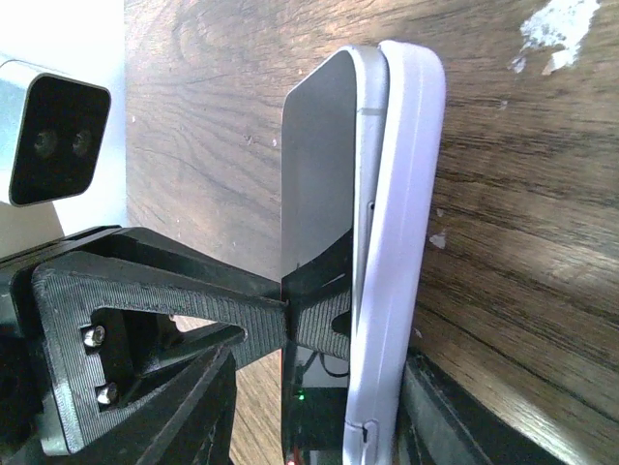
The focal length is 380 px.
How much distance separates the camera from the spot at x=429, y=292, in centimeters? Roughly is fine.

11

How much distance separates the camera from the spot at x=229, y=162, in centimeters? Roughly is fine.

22

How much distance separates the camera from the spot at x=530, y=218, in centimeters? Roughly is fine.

9

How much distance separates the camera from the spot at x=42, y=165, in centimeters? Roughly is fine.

12

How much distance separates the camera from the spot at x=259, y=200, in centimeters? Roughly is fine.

20

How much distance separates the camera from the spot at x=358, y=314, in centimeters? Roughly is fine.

8

